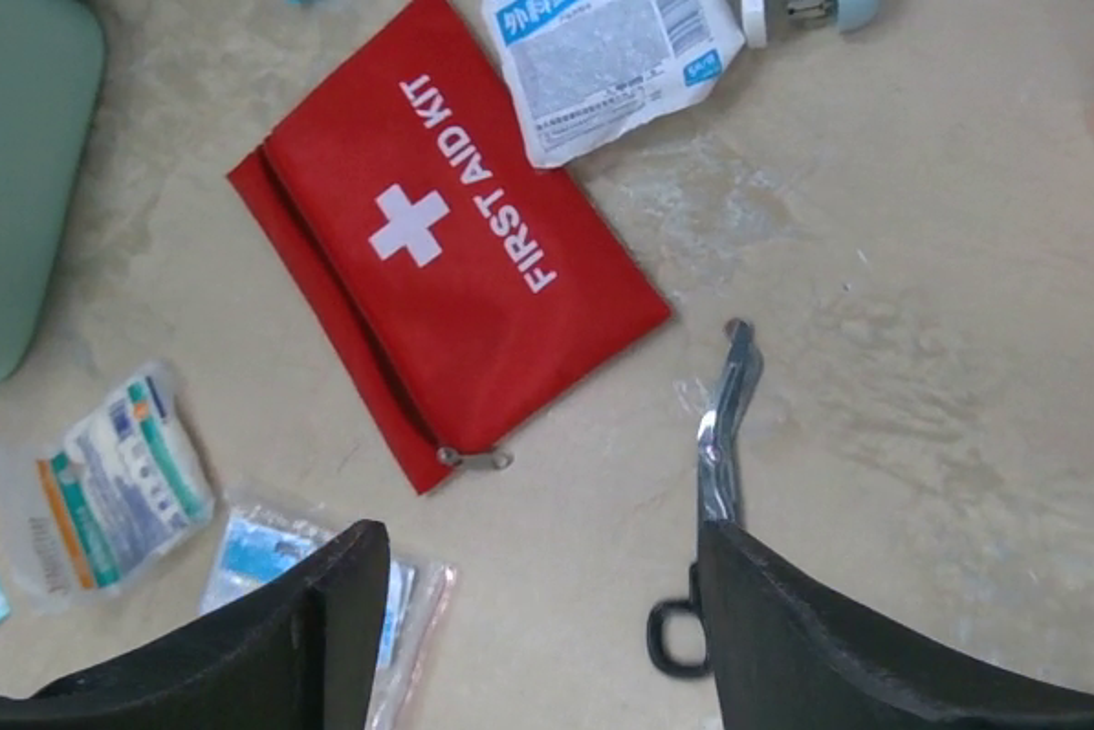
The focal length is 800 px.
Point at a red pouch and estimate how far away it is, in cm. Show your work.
Pixel: (475, 285)
Edges: (318, 87), (546, 404)
Size in the image = √((546 - 318)² + (404 - 87)²) = 390 px
Physical size ≈ 18.0 cm
Distance = focal length × physical size / size in the image = 800 × 18.0 / 390 = 36.9 cm
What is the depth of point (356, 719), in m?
0.126
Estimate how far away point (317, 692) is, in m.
0.104
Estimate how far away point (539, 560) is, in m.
0.350
